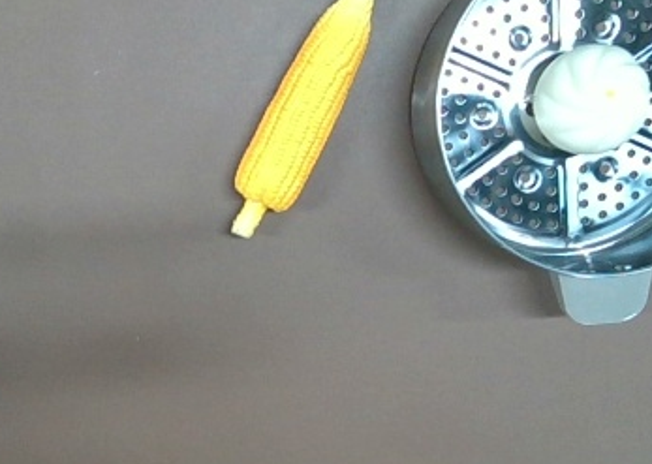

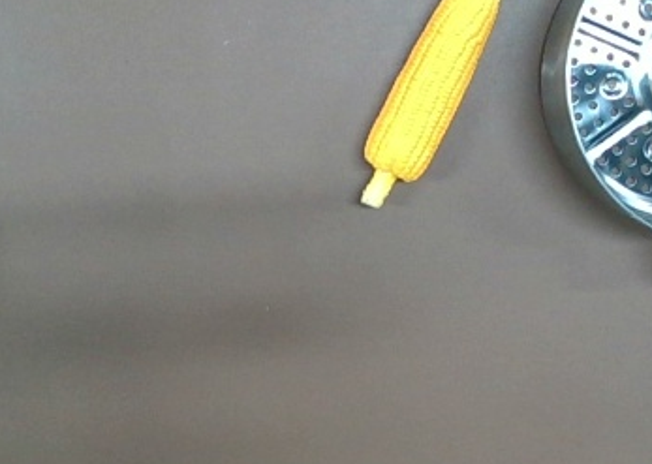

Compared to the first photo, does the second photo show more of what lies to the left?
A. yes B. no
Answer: A.
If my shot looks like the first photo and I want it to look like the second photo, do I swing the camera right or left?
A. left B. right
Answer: A.
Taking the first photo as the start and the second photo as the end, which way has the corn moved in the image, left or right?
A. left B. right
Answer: B.
